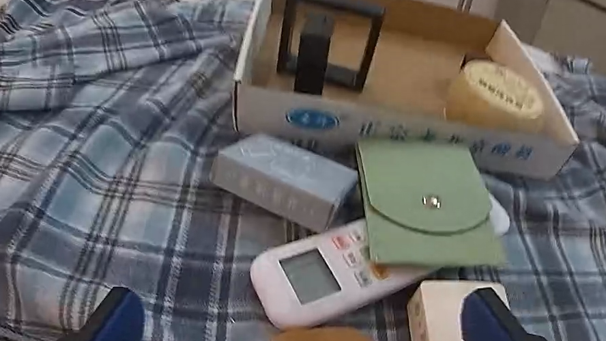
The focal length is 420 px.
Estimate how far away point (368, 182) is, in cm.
22.0
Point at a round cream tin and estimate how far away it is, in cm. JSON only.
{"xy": [498, 96], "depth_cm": 25.6}
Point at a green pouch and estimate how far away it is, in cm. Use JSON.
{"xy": [423, 212], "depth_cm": 20.3}
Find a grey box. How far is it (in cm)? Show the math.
Location: (283, 178)
Opposite edges: (220, 149), (343, 205)
Span in the image = √((343 − 220)² + (205 − 149)²) = 135 px
True span ≈ 6.7 cm
Distance from the camera = focal length × true span / span in the image = 420 × 6.7 / 135 = 20.8 cm
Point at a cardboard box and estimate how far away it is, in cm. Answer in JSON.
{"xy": [304, 121], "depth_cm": 25.0}
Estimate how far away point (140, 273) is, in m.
0.185
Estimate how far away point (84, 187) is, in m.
0.210
